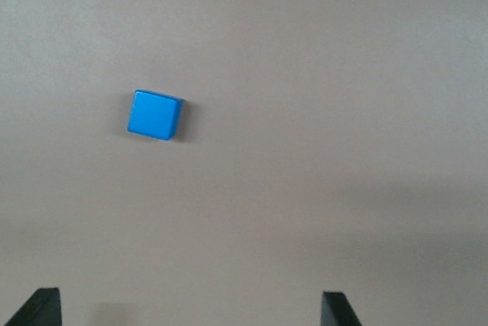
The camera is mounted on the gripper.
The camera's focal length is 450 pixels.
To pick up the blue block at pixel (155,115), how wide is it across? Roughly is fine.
About 2 in
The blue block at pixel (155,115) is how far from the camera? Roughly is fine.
About 20 in
